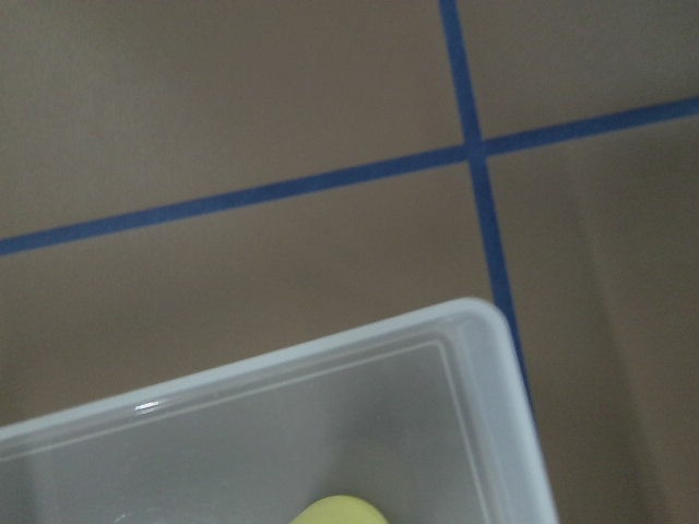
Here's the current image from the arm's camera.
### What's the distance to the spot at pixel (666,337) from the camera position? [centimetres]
roughly 26.5 centimetres

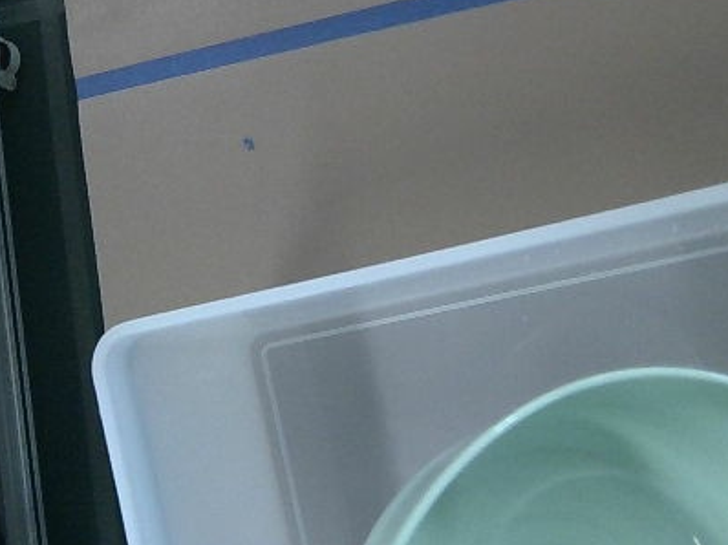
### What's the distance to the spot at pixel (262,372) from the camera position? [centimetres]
roughly 34.5 centimetres

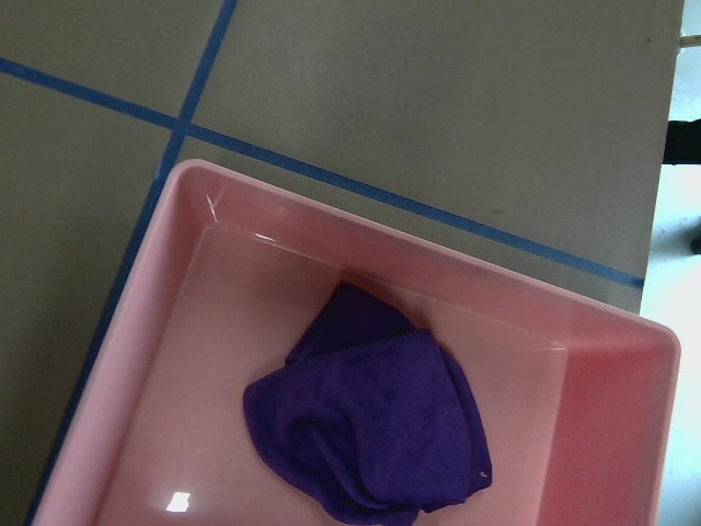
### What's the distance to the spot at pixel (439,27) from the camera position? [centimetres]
roughly 44.2 centimetres

